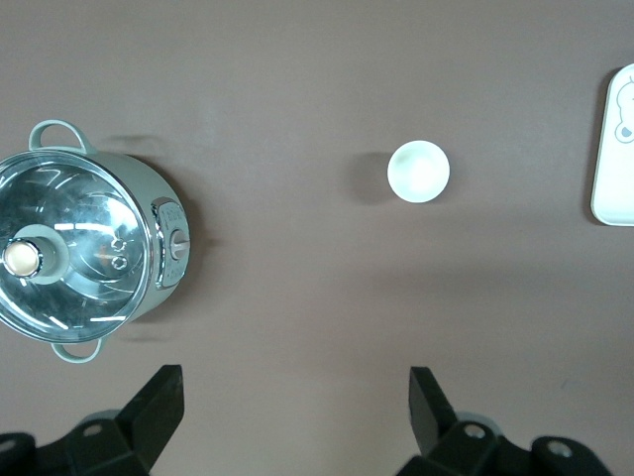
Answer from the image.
Point to a cream bear tray.
Answer:
<616, 149>
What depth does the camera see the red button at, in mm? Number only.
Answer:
no red button visible
From the camera, how far is the surface at <374, 143>, in mm? Number only.
Answer:
560
